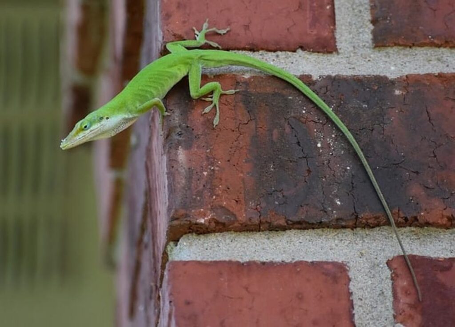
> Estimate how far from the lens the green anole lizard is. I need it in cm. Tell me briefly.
44.8 cm from the camera.
